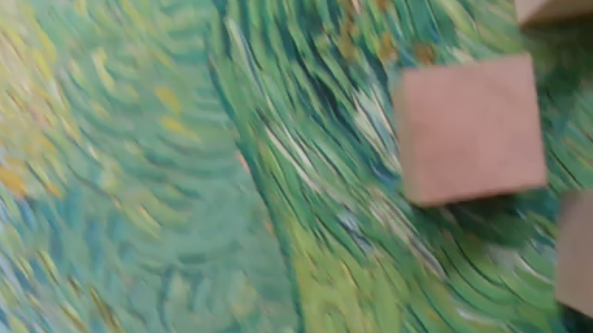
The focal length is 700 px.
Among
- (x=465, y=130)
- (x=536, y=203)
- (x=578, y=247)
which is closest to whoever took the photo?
(x=465, y=130)

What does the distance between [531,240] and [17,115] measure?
0.897 ft

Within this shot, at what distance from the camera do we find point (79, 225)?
36.9 centimetres

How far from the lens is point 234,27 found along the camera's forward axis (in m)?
0.368

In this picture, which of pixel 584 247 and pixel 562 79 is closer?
pixel 584 247

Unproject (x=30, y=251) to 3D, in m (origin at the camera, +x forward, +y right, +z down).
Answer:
(0.369, -0.136, 0.044)

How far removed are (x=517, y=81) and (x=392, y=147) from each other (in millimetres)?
82

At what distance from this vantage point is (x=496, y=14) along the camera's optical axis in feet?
1.190

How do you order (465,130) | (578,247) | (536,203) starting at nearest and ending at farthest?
(465,130), (578,247), (536,203)

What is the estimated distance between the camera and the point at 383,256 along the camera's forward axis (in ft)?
1.191

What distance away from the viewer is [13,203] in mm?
370

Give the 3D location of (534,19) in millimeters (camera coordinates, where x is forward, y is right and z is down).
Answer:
(351, 121, -75)

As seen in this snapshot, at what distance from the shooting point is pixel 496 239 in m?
0.361

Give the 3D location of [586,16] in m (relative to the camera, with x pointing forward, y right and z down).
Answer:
(0.361, 0.151, -0.079)

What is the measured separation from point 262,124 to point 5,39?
0.447 ft

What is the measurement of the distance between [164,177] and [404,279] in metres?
0.136

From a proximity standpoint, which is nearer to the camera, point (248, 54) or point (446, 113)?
point (446, 113)

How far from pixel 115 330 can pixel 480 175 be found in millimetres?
202

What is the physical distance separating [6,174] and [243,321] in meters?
0.142

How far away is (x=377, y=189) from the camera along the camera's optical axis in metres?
0.363

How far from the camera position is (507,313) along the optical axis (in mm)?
360

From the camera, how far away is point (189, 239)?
0.367 metres
